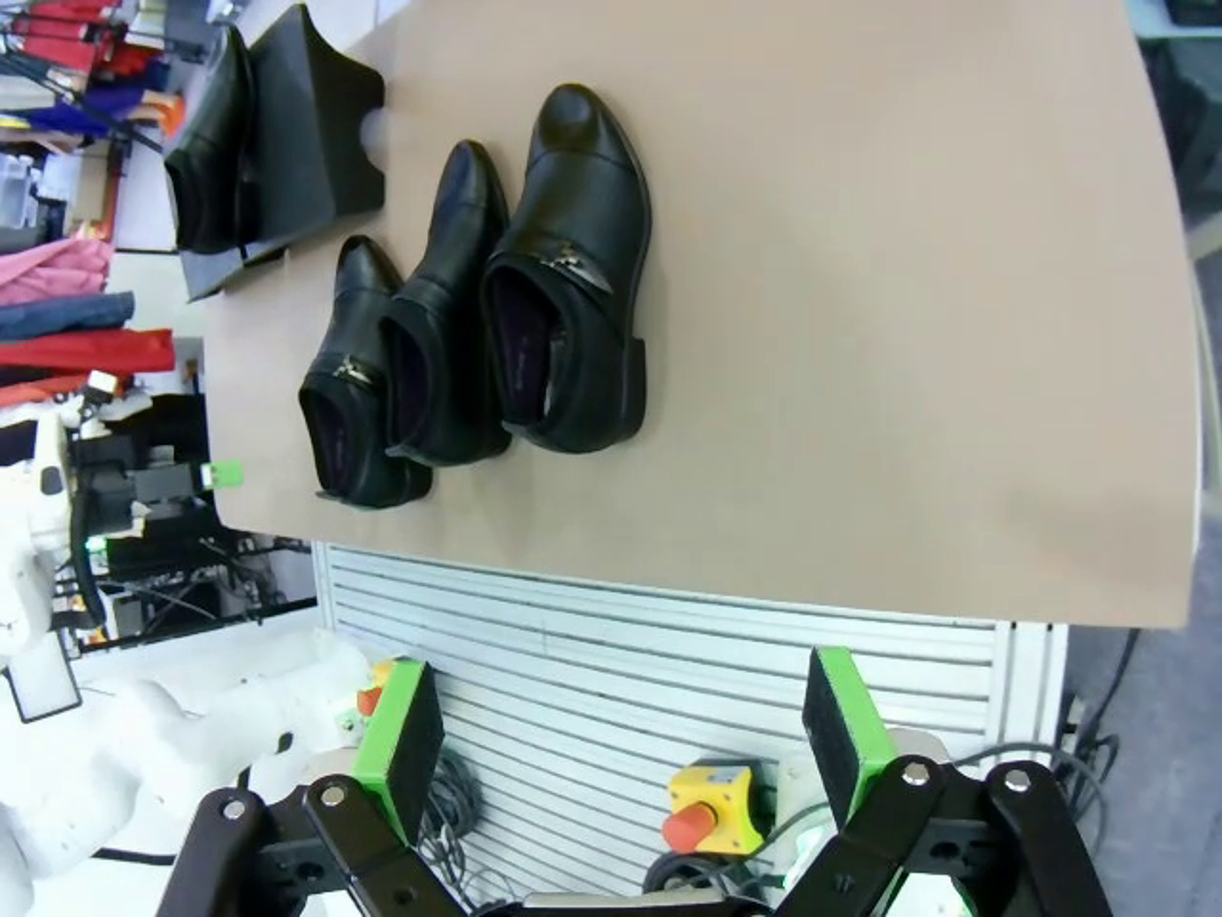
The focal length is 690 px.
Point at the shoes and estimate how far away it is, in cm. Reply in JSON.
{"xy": [564, 285], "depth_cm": 41.2}
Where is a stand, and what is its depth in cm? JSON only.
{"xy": [316, 117], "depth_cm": 57.4}
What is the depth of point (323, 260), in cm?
72.9
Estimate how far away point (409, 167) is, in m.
0.618
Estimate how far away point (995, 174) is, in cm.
32.1
